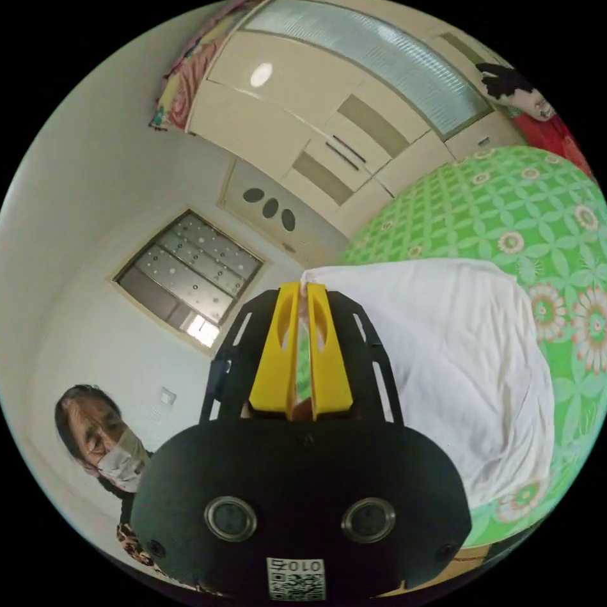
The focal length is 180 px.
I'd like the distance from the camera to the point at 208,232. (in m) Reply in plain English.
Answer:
That's 1.76 meters.
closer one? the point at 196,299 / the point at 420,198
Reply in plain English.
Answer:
The point at 420,198, I think.
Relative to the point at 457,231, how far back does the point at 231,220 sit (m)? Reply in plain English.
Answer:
1.58 meters.
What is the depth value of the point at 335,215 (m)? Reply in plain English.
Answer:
That's 1.00 meters.
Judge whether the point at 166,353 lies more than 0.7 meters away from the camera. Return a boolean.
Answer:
True
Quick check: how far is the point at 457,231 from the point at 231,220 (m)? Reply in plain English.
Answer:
They're about 2.12 meters apart.
